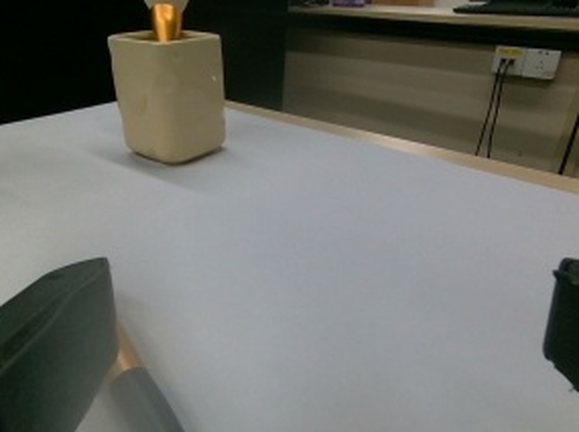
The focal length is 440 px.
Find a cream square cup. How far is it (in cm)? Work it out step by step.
Location: (169, 82)
Endpoints: (164, 44), (173, 163)
Apparent size = √((173 − 164)² + (163 − 44)²) = 119 px
Physical size ≈ 10.3 cm
Distance from the camera = focal length × physical size / apparent size = 440 × 10.3 / 119 = 38.1 cm
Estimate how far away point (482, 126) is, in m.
1.416
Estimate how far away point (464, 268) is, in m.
0.274
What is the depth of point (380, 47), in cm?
147.9
